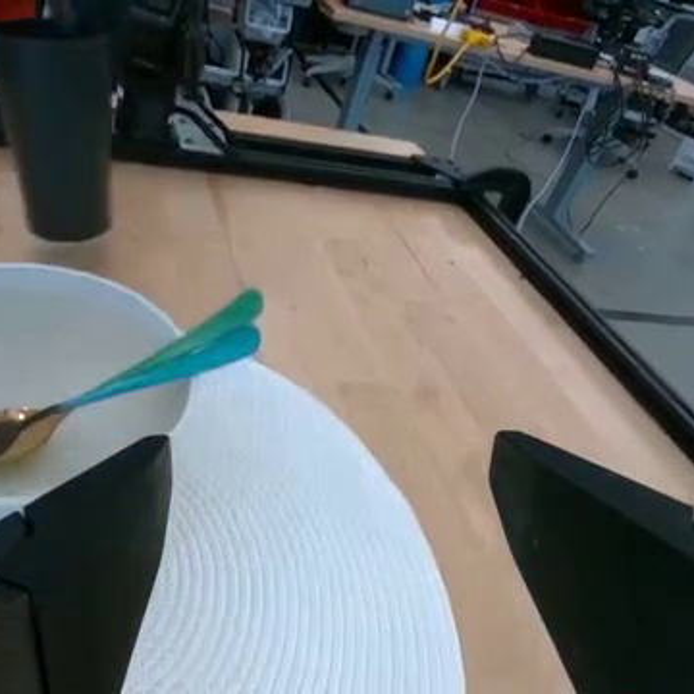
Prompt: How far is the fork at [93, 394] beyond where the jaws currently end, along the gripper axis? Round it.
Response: 0.16 metres

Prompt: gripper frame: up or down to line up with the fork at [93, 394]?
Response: down

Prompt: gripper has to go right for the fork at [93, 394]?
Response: no

